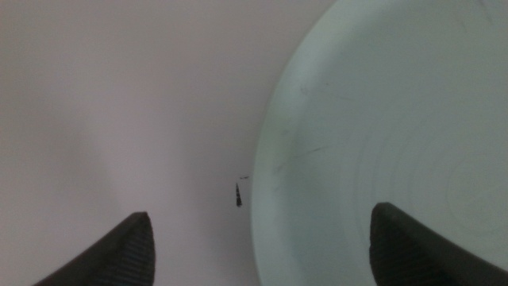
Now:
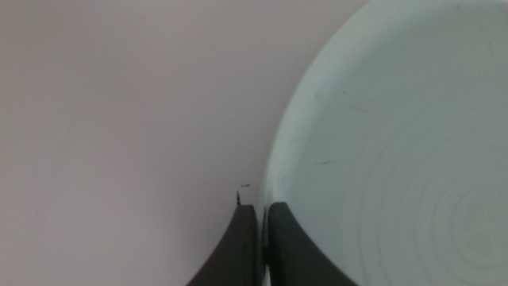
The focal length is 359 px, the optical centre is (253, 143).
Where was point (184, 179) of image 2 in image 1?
[188, 175]
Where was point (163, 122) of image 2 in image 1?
[168, 125]
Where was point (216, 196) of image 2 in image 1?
[218, 191]
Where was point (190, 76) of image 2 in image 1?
[191, 83]
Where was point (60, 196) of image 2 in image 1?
[78, 194]
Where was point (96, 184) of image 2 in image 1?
[110, 183]
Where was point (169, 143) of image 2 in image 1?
[174, 144]
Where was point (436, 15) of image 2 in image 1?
[415, 18]
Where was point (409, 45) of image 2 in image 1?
[390, 47]
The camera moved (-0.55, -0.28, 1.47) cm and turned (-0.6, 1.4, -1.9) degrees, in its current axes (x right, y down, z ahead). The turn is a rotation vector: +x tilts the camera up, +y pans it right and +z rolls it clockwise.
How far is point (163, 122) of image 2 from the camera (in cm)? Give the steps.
Same point in image 1: (168, 125)
Lens distortion: small
With the camera's turn undone = (168, 125) rotated by (0.6, -1.4, 1.9) degrees = (159, 118)
Disparity in x = 159 - 163 = -4 px, too small to triangulate
Estimated depth ≈ 15.0 cm
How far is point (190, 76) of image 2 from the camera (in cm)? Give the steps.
Same point in image 1: (191, 83)
Lens distortion: small
With the camera's turn undone = (191, 83) rotated by (0.6, -1.4, 1.9) degrees = (184, 77)
Disparity in x = 184 - 190 = -6 px, too small to triangulate
Estimated depth ≈ 15.3 cm
